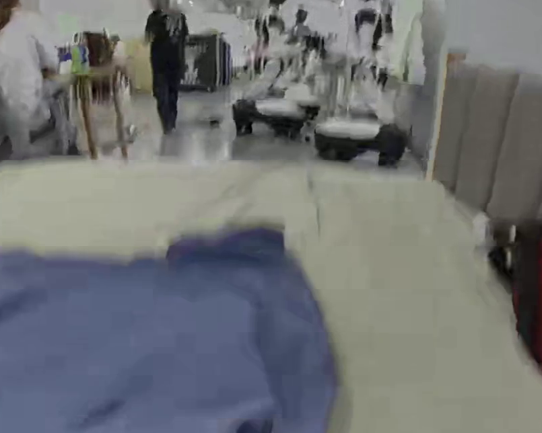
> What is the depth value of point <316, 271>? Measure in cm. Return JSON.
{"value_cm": 52}
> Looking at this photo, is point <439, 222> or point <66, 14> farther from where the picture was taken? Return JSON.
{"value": "point <66, 14>"}
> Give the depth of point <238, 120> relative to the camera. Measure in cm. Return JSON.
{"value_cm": 373}
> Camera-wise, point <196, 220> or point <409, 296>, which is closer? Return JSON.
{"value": "point <409, 296>"}
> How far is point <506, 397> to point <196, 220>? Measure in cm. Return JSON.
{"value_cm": 52}
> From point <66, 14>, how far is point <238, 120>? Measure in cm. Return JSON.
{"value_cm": 511}
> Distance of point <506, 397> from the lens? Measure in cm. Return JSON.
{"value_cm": 32}
